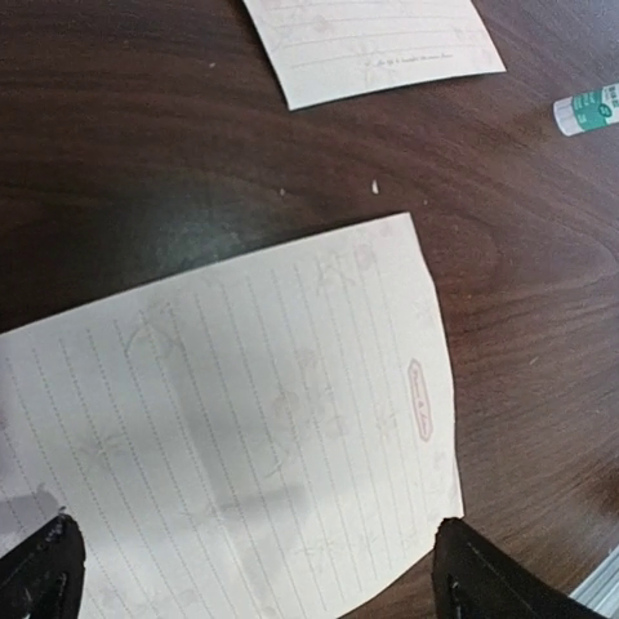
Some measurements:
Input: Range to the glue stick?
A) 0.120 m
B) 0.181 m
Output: B
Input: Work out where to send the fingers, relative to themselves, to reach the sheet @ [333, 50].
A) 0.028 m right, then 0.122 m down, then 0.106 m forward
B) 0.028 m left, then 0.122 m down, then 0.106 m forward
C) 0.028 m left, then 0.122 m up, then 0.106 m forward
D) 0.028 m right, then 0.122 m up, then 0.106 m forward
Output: D
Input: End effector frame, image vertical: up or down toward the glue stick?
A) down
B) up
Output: B
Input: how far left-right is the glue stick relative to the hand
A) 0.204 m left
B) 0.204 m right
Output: B
